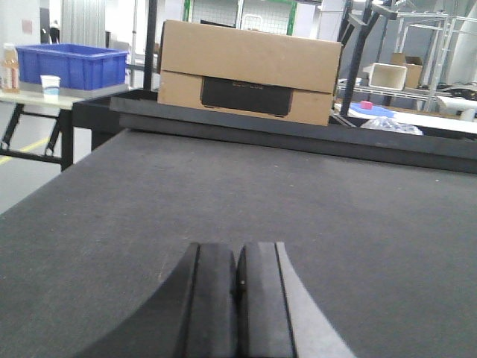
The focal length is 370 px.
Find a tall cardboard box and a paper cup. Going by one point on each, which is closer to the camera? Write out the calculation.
Tall cardboard box: pixel (226, 70), depth ≈ 94.2 cm
Paper cup: pixel (50, 82), depth ≈ 139.6 cm
Depths: 94.2 < 139.6
Closer: tall cardboard box
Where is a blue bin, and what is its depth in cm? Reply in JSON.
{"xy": [85, 67], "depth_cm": 146.2}
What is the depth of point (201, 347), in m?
0.072
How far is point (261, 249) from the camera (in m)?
0.108
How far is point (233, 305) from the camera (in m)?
0.087
